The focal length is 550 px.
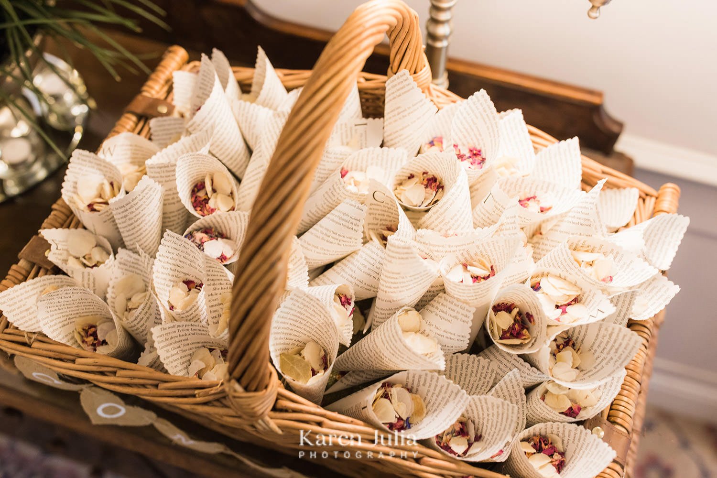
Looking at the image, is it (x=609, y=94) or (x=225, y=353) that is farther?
(x=609, y=94)

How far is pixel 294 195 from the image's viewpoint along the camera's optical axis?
353mm

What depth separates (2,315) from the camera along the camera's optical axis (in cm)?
54

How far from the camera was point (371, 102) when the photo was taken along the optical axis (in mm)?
695

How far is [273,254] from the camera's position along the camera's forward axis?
354 mm

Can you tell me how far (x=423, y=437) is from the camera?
46cm

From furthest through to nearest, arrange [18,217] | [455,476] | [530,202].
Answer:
1. [18,217]
2. [530,202]
3. [455,476]

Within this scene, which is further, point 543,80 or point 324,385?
point 543,80

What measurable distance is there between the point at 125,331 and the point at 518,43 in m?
0.66

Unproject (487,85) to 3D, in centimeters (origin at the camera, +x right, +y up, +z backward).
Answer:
(19, 23, -84)

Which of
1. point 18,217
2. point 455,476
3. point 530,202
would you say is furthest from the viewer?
point 18,217

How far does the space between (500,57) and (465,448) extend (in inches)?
23.7

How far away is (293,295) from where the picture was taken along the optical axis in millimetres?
469

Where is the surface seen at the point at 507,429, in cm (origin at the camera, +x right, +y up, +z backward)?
(13, -16, -48)

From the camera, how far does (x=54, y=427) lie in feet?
2.72

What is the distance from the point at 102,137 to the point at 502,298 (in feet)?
2.17

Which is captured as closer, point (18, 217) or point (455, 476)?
point (455, 476)

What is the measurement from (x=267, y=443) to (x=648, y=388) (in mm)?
844

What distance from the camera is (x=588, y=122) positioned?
0.83 meters

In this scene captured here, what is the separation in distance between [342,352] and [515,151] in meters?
0.29

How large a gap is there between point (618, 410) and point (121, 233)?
0.53m

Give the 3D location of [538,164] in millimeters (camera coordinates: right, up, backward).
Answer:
(197, 81, -607)

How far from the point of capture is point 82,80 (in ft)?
2.92
